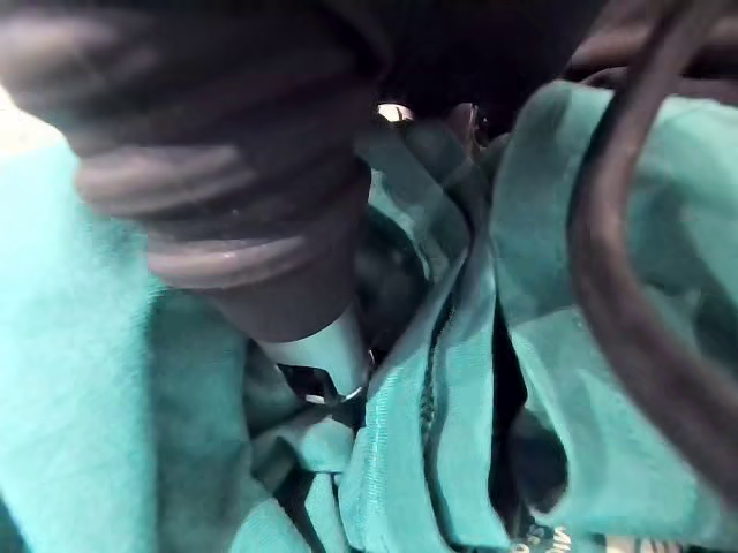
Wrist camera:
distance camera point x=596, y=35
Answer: roughly 123 millimeters
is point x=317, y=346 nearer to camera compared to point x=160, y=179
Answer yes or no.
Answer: no
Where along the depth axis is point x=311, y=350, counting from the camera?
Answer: roughly 79 millimeters
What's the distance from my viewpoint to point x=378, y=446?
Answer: roughly 80 millimeters
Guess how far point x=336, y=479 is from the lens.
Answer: roughly 92 millimeters
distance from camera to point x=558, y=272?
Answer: roughly 68 millimeters
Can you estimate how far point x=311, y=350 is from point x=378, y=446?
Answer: roughly 27 millimeters
